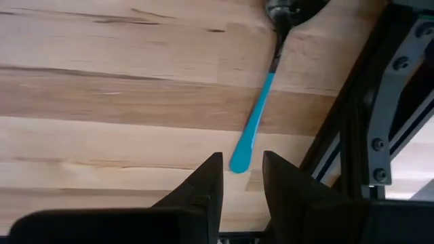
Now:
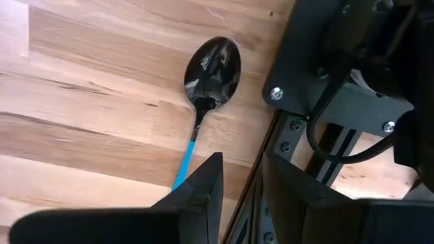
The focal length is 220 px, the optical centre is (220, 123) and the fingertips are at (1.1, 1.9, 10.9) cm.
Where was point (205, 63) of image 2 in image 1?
out of view
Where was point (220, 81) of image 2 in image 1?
out of view
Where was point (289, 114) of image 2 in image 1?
[420, 14]
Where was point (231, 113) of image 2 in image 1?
[320, 28]
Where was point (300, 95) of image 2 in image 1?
out of view
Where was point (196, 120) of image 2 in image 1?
[275, 45]
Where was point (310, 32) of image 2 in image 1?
out of view
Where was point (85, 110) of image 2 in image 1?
[131, 51]
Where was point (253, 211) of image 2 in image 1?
[350, 141]
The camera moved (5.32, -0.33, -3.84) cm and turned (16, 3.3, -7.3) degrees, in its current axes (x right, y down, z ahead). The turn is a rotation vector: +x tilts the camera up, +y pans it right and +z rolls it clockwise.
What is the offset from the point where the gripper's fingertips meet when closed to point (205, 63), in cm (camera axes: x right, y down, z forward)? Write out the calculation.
Match in image 1: out of view, so can't triangulate
Depth ~ 16.3 cm
Right of the camera = (x - centre x) * depth / focal length = (205 - 220) * 16.3 / 220 = -1.1 cm
Down from the camera = (y - centre y) * depth / focal length = (63 - 123) * 16.3 / 220 = -4.4 cm
Offset = (right, down, depth) - fingertips = (-1.1, -4.4, 16.3) - (1.1, 1.9, 10.9) = (-2.2, -6.3, 5.4) cm
Would the fingertips close on that exact spot? no
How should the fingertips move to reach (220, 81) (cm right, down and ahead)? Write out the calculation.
Match in image 1: out of view, so can't triangulate
Depth ~ 17.0 cm
Right of the camera = (x - centre x) * depth / focal length = (220 - 220) * 17.0 / 220 = 0.0 cm
Down from the camera = (y - centre y) * depth / focal length = (81 - 123) * 17.0 / 220 = -3.2 cm
Offset = (right, down, depth) - fingertips = (0.0, -3.2, 17.0) - (1.1, 1.9, 10.9) = (-1.1, -5.1, 6.1) cm
Would the fingertips close on that exact spot? no
